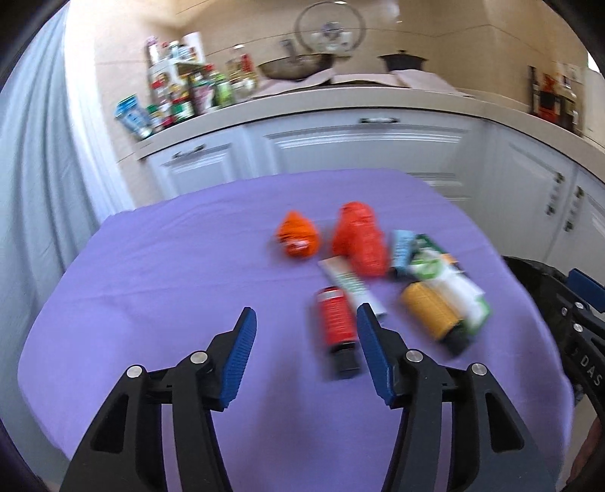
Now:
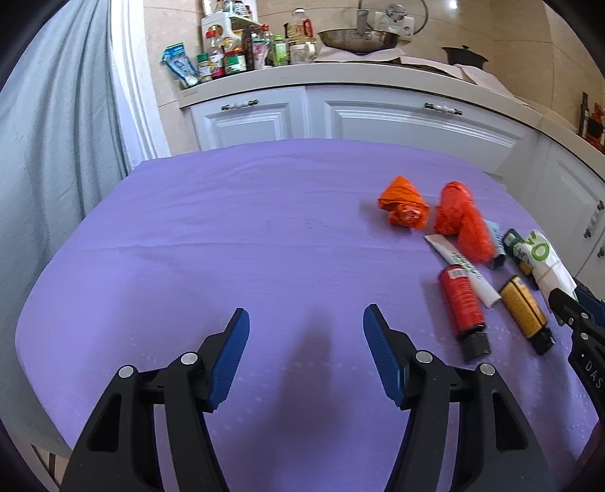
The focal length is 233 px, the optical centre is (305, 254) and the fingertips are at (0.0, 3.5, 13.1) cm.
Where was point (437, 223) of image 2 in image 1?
[335, 245]
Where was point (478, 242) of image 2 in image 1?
[362, 260]
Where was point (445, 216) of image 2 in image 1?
[337, 239]
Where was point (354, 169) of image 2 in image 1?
[274, 205]
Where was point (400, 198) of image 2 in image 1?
[289, 232]
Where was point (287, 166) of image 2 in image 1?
[218, 213]
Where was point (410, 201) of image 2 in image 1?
[297, 233]
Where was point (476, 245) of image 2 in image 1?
[361, 263]
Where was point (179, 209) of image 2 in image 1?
[133, 263]
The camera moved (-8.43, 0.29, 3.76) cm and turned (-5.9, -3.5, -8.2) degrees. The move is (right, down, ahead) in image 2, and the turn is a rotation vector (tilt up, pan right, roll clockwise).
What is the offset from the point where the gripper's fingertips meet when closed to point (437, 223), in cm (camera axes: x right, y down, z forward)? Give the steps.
Match in image 1: (335, 245)
Lens distortion: too large to triangulate
Depth by eye: about 20.0 cm
Right of the camera: about 12.9 cm
Down from the camera: about -3.0 cm
Offset = (right, down, depth) - fingertips = (12.9, -3.0, 20.0) - (0.0, 3.5, 13.1) = (12.9, -6.5, 6.9) cm
If I closed now, would that point be between the fingertips? no
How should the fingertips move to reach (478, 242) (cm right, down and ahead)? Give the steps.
Match in image 1: (362, 260)
Lens distortion: too large to triangulate
Depth by eye: about 15.3 cm
Right of the camera: about 14.3 cm
Down from the camera: about -1.0 cm
Offset = (right, down, depth) - fingertips = (14.3, -1.0, 15.3) - (0.0, 3.5, 13.1) = (14.3, -4.5, 2.2) cm
If I closed now, would that point be between the fingertips? no
